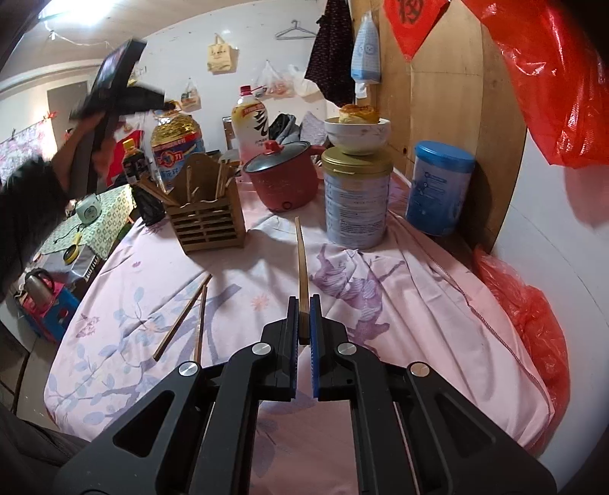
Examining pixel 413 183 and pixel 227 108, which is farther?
pixel 227 108

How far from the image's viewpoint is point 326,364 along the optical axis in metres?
0.072

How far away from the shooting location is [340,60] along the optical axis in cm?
96.1

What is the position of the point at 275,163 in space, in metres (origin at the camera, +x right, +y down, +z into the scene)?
(-0.064, -0.173, 0.478)

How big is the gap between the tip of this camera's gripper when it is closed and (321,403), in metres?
0.182

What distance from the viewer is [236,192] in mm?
458

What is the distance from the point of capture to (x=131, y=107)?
0.197m

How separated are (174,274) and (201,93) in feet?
8.221

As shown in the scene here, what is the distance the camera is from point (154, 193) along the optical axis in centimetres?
36.4

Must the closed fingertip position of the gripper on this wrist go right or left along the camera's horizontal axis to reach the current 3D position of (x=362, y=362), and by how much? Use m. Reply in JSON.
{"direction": "right", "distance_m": 0.017}

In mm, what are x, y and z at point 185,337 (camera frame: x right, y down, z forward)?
(-188, 146, 313)

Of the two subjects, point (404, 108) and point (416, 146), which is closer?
point (416, 146)

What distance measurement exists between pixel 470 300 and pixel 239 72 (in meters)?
2.694

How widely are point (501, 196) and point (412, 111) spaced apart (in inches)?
16.74

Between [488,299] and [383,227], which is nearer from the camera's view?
[488,299]

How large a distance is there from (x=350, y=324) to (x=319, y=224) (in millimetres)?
256

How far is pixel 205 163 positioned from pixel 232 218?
12.9cm

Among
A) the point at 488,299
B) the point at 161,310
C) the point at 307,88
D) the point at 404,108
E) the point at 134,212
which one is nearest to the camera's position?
the point at 488,299

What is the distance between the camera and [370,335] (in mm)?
296

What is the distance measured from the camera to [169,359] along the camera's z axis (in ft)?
0.915

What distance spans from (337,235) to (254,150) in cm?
36.2

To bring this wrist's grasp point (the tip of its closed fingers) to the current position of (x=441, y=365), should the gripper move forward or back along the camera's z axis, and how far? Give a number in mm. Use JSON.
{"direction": "forward", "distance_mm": 103}

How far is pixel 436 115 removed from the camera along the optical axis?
0.468 meters

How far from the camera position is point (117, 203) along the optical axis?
1.449 m

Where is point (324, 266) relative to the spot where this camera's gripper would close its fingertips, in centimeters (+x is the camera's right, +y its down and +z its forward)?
(3.4, 0.4, 28.9)

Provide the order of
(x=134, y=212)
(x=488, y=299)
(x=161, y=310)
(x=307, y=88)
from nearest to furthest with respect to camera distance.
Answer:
(x=488, y=299)
(x=161, y=310)
(x=134, y=212)
(x=307, y=88)

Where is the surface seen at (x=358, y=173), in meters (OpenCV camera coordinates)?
(0.086, -0.112, 0.356)
